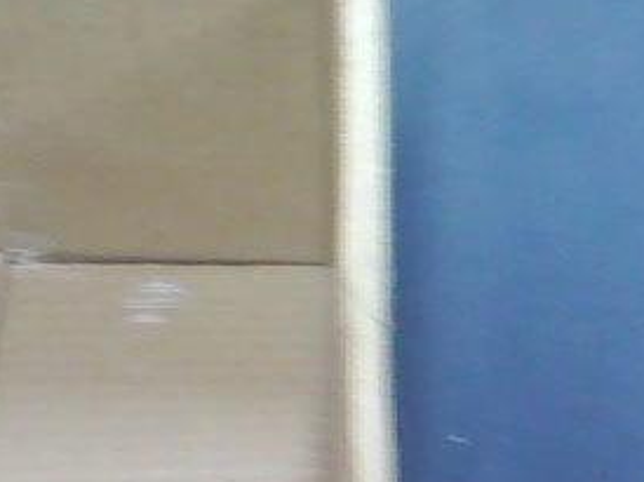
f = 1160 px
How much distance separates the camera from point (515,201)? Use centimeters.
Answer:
54.1 centimeters.
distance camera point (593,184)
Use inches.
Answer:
21.5 inches.
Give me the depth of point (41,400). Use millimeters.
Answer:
460 millimeters.
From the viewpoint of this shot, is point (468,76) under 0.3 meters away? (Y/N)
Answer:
N.
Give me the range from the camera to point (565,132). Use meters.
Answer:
0.561 meters.
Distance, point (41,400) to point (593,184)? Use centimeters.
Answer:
26.7 centimeters.
